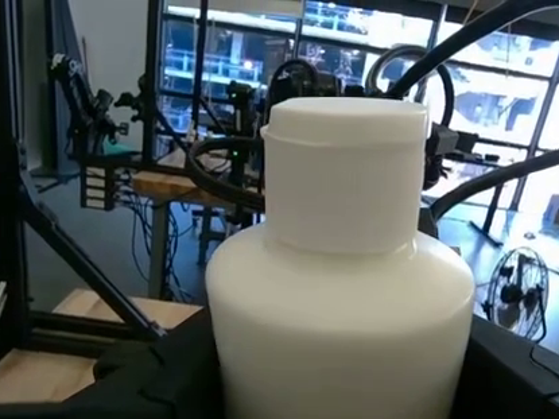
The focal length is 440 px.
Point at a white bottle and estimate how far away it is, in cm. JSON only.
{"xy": [341, 291], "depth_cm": 6.4}
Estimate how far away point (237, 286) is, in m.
0.070
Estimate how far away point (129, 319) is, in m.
0.617
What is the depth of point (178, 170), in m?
1.716
